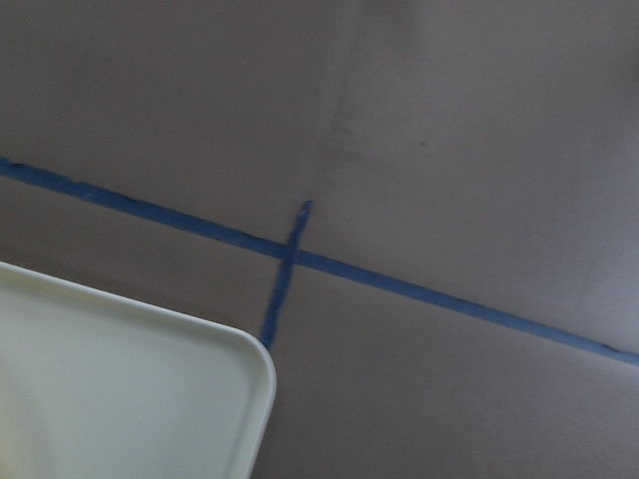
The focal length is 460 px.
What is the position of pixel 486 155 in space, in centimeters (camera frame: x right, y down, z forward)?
(13.4, -7.0, 37.5)

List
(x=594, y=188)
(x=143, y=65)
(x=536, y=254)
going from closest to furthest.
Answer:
(x=143, y=65), (x=536, y=254), (x=594, y=188)

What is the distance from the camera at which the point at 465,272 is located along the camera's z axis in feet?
1.144

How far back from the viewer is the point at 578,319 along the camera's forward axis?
38.2 cm

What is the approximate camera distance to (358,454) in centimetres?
29.6

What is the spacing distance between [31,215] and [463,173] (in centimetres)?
29.4

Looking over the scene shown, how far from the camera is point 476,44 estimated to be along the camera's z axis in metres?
0.390

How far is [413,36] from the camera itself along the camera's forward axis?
0.367m

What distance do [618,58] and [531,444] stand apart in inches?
14.80

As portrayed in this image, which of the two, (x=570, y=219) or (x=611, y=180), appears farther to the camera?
(x=611, y=180)

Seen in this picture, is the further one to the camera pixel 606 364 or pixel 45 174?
pixel 606 364

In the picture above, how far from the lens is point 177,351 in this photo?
26.5cm

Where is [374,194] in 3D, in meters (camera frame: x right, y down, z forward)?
(0.039, -0.034, 0.331)

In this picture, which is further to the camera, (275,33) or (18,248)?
(275,33)

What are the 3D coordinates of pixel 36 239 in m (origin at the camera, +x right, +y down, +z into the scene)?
(-0.153, -0.002, 0.251)

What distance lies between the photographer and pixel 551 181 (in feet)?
1.299

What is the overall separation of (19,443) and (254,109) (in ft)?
0.758

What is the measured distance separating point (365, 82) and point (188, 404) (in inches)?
9.85

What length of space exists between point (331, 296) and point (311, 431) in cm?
8.5

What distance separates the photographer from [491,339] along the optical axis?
0.347 meters

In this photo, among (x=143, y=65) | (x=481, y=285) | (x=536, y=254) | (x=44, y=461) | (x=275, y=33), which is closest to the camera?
(x=44, y=461)

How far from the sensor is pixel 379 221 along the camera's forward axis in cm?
32.9

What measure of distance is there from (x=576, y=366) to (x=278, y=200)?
0.275 m
